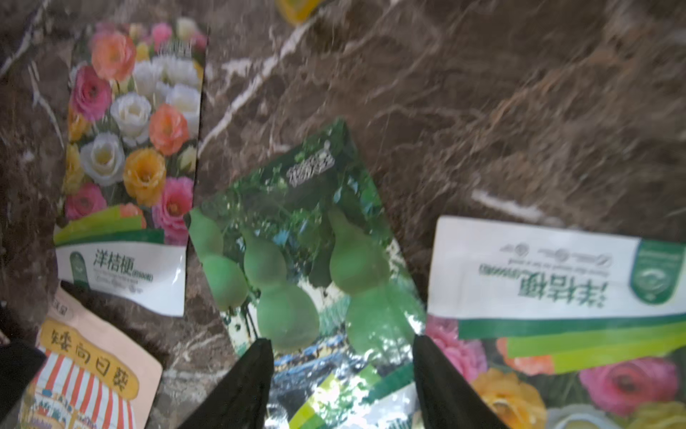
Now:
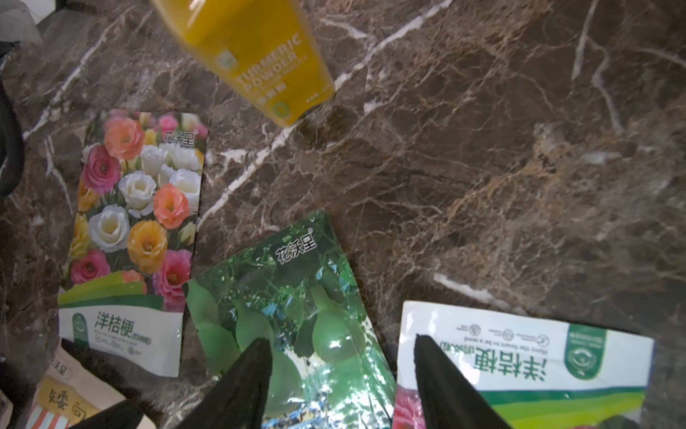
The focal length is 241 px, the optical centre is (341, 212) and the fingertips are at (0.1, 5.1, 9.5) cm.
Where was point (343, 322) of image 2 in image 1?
[364, 249]
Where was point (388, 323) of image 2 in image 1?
[417, 249]
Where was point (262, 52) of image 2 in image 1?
out of view
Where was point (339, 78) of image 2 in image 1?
out of view
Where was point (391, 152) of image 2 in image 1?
[423, 48]
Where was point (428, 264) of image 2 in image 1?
[466, 179]
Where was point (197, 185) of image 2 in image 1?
[197, 104]
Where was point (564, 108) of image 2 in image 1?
out of view
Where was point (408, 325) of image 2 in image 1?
[441, 248]
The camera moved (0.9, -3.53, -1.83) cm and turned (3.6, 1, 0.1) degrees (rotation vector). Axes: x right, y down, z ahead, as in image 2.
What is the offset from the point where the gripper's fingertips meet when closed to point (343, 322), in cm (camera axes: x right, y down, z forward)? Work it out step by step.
Match in image 1: (364, 249)
Lens distortion: small, but non-square pixels can throw off triangulation
Depth by eye ≈ 14.4 cm
Right of the camera ≈ 0.1 cm
Down from the camera ≈ 6.1 cm
Offset = (right, down, depth) - fingertips = (0.1, 6.1, 14.4) - (0.1, 5.1, 9.5) = (0.0, 1.0, 4.9) cm
Between the fingers? no
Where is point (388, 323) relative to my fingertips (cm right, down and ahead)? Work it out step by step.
Match in image 1: (417, 249)
Lens distortion: small, but non-square pixels can throw off triangulation
Depth by eye ≈ 14.3 cm
Right of the camera ≈ 2.8 cm
Down from the camera ≈ 6.1 cm
Offset = (right, down, depth) - fingertips = (2.8, 6.1, 14.3) - (0.1, 5.1, 9.5) = (2.7, 1.0, 4.8) cm
Between the fingers? no
